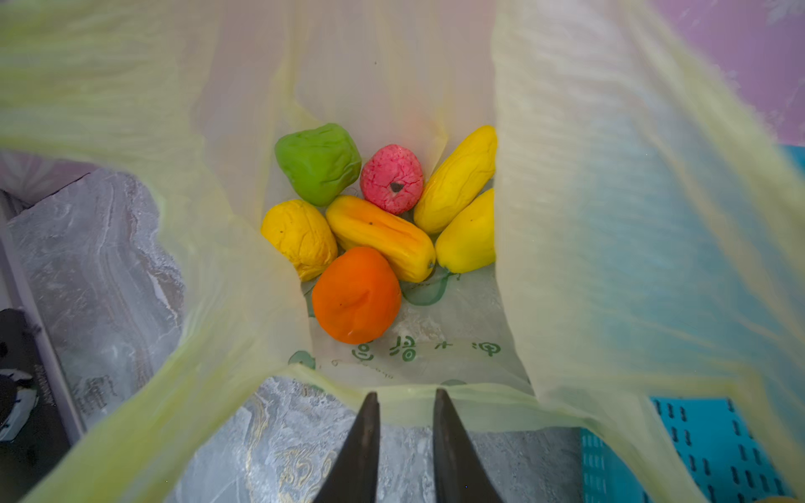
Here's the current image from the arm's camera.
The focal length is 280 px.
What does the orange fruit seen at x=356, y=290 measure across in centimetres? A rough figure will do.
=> Probably around 7 centimetres.
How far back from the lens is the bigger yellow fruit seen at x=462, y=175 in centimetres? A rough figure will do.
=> That's 27 centimetres.
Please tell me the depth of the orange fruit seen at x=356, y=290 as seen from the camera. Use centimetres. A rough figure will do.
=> Maybe 21 centimetres.
